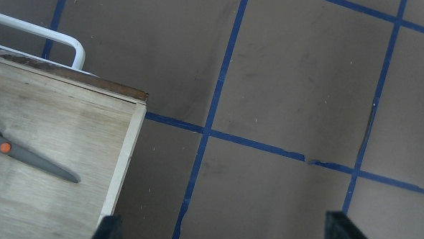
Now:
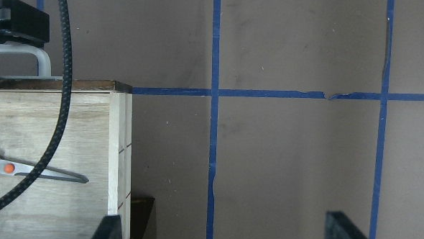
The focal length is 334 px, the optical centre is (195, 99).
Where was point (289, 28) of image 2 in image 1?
[290, 90]
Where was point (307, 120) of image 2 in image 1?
[285, 176]
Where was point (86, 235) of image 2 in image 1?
[61, 235]
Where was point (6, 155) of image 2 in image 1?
[5, 133]
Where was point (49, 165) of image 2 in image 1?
[46, 156]
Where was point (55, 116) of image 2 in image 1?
[68, 109]
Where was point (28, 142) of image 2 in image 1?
[32, 127]
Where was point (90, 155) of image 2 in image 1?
[89, 156]
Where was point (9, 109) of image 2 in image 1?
[22, 90]
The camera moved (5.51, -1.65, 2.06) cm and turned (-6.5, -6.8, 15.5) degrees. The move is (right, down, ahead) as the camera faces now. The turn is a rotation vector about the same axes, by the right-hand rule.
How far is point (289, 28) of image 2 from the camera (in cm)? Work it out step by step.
In image 1: (290, 90)
Lens distortion: small
With the camera's turn undone = (290, 90) rotated by (6.5, 6.8, -15.5) degrees = (324, 19)
Shift in x = 324 - 289 = 35 px
Pixels from centre = 324 - 195 = 129 px
Depth = (focal length · move right - pixels from centre · move ahead) / shift = (334 · 5.51 - 129 · 2.06) / 35 = (1840.34 - 265.74) / 35 = 1574.6 / 35 = 45.0 cm
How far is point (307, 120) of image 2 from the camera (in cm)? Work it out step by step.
In image 1: (285, 176)
Lens distortion: small
With the camera's turn undone = (285, 176) rotated by (6.5, 6.8, -15.5) degrees = (340, 107)
Shift in x = 340 - 307 = 33 px
Pixels from centre = 340 - 195 = 145 px
Depth = (focal length · move right - pixels from centre · move ahead) / shift = (334 · 5.51 - 145 · 2.06) / 33 = (1840.34 - 298.7) / 33 = 1541.64 / 33 = 46.7 cm
